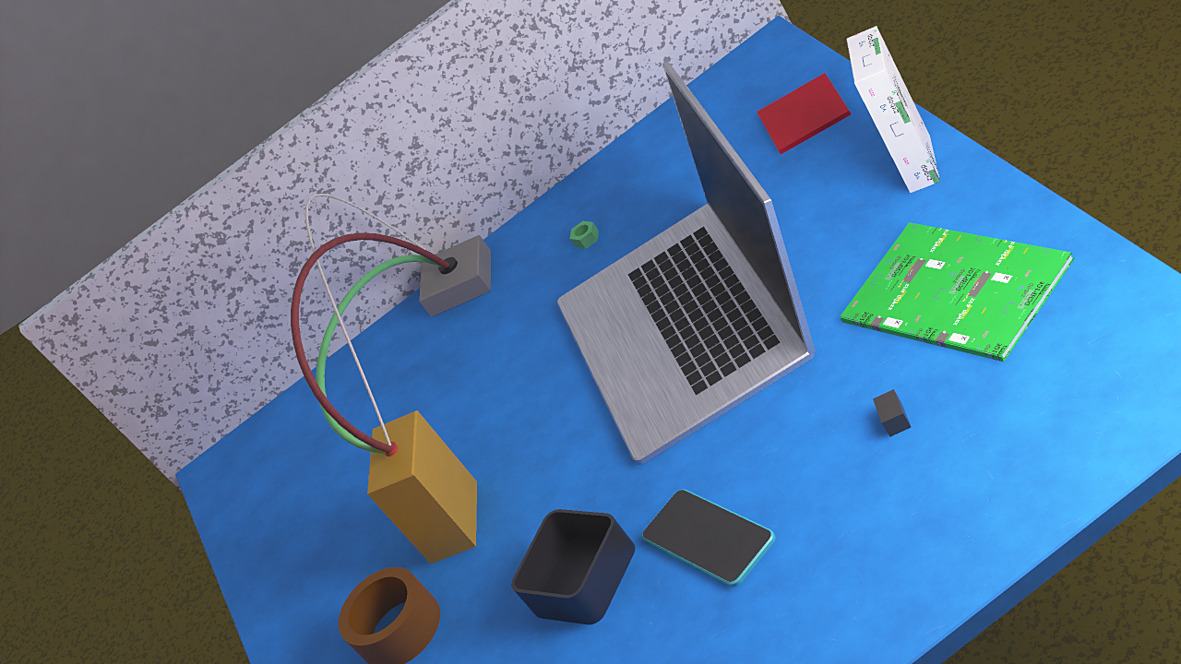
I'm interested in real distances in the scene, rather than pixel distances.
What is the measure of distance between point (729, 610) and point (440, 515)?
37.4cm

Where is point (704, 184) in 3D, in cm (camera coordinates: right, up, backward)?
(13.9, 18.0, -215.4)

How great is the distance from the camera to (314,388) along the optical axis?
1.832 metres

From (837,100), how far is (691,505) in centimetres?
63.2

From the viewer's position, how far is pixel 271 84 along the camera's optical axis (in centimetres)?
438.7

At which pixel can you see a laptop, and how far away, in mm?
(693, 304), 2077 mm

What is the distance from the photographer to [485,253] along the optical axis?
2.356 meters

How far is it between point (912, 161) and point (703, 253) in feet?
0.919

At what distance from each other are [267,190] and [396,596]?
1.909 ft

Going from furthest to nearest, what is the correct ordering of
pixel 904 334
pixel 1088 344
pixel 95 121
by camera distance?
pixel 95 121, pixel 904 334, pixel 1088 344

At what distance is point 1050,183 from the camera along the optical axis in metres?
3.049

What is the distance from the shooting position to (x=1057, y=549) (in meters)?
1.613

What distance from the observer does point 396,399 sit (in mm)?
2257

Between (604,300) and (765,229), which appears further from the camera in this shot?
(604,300)

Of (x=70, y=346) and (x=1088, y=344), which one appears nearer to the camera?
(x=1088, y=344)

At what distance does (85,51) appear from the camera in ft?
13.820

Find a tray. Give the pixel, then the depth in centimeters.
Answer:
(574, 566), 189.2 centimeters

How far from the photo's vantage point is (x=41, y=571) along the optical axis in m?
3.738

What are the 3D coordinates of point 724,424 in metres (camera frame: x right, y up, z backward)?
(0.147, -0.102, -1.933)
